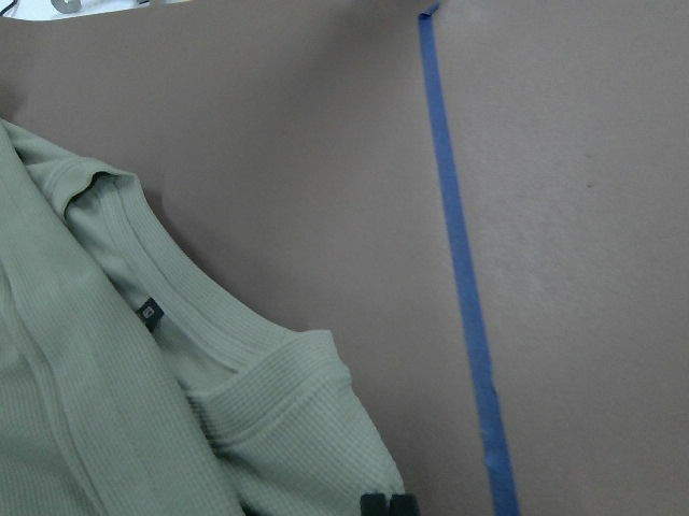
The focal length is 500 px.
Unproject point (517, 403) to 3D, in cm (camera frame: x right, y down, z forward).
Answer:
(7.5, 6.4, 21.7)

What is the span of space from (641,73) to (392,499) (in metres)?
0.29

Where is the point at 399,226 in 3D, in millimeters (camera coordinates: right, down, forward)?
(29, -16, 271)

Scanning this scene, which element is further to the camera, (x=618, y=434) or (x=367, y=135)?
(x=367, y=135)

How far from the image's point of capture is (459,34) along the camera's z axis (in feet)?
1.12

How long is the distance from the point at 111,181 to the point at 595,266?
0.26 meters

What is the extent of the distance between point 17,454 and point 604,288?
28.0cm

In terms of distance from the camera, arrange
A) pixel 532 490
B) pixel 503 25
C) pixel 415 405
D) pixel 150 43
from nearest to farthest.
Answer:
pixel 532 490, pixel 415 405, pixel 503 25, pixel 150 43

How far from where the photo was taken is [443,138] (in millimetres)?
299

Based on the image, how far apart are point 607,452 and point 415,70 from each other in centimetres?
24.8

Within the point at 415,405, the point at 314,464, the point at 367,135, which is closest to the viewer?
the point at 314,464

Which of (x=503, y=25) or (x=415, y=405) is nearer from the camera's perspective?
(x=415, y=405)

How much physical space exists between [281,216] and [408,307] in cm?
9.1

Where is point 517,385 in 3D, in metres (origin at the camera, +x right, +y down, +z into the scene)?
(0.076, 0.057, 0.221)

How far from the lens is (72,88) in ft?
1.19

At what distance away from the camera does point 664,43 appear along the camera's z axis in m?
0.32

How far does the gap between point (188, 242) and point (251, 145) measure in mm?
75

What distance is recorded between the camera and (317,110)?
322mm

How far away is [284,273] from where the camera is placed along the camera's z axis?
26.5 cm

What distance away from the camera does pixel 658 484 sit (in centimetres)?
19.5

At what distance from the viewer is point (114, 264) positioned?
0.26 meters

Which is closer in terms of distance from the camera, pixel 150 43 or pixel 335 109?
pixel 335 109

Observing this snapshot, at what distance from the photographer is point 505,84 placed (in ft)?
1.03
